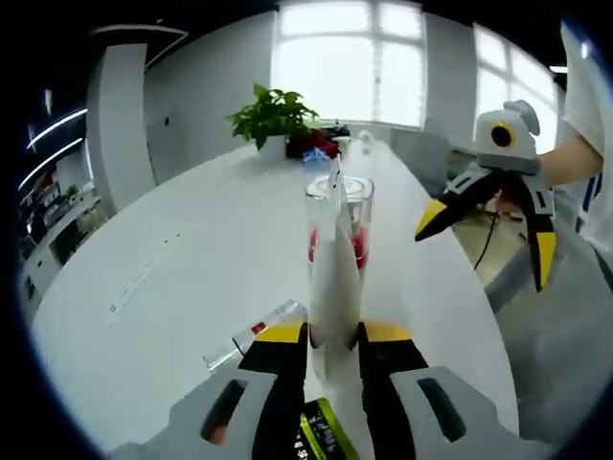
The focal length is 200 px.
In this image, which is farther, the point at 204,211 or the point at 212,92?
the point at 212,92

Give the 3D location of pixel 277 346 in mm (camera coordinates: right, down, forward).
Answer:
(-22, 49, 79)

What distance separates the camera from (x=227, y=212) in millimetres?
450

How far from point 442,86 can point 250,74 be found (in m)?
2.08

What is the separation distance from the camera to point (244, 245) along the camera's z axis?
33.9 cm

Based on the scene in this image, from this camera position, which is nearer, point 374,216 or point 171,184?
point 374,216

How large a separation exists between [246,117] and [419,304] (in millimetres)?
911

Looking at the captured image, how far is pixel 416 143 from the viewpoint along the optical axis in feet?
3.84

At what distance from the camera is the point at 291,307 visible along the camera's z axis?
0.20 m

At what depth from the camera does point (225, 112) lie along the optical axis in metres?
1.85

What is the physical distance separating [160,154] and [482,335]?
3.49 m

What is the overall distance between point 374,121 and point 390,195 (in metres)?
1.77

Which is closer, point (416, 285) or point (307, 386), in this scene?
point (307, 386)

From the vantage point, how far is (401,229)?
38.4 centimetres

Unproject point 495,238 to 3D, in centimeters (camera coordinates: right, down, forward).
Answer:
(190.2, 2.4, 168.9)

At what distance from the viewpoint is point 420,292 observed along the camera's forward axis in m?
0.25

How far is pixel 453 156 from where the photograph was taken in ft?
5.78

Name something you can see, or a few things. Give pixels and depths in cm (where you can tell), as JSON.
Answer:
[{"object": "red collar", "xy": [359, 248], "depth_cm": 12.6}, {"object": "white squeeze tube", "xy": [336, 278], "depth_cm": 7.5}, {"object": "red band", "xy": [257, 329]}, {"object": "black-and-green flat packet", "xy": [321, 436]}, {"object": "green potted plant", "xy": [273, 117], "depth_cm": 67.4}, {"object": "white oval table", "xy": [171, 278], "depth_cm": 25.9}]
